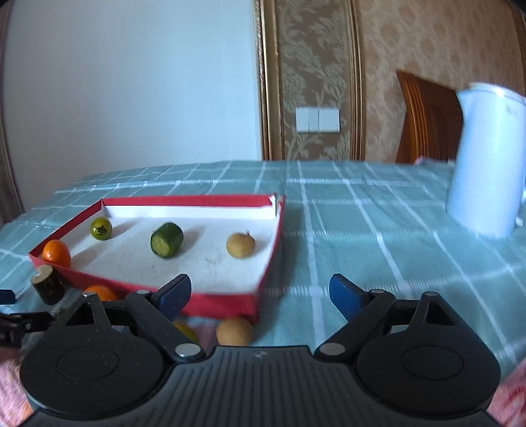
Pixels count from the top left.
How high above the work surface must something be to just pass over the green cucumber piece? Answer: 31 mm
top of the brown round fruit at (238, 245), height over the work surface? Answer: 26 mm
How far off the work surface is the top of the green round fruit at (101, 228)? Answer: 31 mm
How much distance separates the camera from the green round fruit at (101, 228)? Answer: 287 mm
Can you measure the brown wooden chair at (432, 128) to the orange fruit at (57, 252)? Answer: 1240 mm
